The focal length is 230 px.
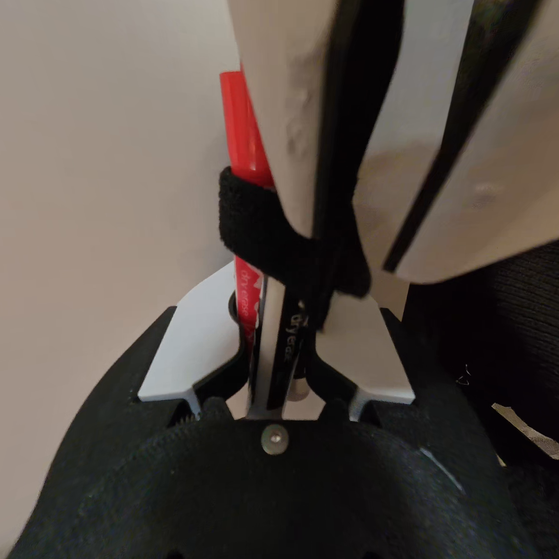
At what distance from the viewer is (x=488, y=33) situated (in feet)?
0.502

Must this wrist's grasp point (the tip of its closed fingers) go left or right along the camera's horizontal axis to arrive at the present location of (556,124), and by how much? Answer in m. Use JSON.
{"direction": "right", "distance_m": 0.029}

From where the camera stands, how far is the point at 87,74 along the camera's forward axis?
117 millimetres

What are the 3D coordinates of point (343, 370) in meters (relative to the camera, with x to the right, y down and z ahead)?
(0.019, 0.027, 0.069)

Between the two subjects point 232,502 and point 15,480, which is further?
point 15,480

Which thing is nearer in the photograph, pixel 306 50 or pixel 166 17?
pixel 306 50

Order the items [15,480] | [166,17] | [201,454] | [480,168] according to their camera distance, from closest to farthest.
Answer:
[480,168] → [201,454] → [166,17] → [15,480]

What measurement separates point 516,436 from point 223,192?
473 mm

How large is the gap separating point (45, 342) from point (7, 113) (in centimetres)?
12.7

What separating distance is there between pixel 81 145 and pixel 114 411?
0.139m

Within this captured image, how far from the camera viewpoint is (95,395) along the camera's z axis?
62mm

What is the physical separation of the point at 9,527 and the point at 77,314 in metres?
0.189

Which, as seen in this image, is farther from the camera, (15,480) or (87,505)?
(15,480)

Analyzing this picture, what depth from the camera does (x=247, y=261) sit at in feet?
0.238

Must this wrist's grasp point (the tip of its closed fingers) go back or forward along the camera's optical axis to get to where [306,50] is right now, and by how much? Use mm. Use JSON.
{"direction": "back", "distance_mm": 114}

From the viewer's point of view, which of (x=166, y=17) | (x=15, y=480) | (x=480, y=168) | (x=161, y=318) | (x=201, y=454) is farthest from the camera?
(x=15, y=480)

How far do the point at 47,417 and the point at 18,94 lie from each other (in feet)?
0.638

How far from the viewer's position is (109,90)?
0.121m

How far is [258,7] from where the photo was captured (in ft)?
0.101

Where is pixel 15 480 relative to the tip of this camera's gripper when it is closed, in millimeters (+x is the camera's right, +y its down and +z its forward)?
(-190, 154, 25)

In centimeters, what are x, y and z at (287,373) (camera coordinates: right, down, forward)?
(0.3, 3.4, 8.6)

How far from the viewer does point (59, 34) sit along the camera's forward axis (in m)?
0.112

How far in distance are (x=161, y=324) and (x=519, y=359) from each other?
26.2cm

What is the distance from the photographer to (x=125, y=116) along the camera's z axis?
0.125m

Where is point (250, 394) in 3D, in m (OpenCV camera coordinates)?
(-0.011, 0.045, 0.092)

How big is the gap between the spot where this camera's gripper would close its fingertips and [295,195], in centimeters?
10.0

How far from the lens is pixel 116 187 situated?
0.435 feet
